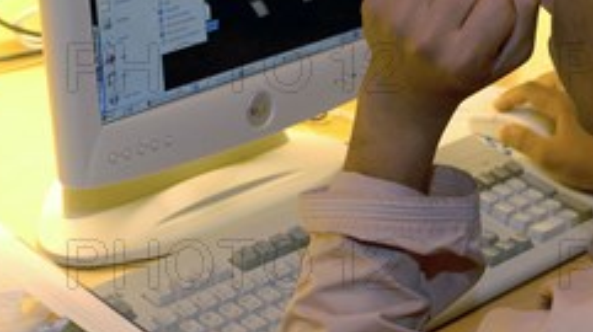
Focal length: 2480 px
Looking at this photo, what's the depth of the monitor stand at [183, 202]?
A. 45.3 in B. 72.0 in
B.
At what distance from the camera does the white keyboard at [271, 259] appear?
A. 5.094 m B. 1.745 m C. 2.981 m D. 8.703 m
B.
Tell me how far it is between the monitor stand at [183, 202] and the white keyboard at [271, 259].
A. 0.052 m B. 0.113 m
B.
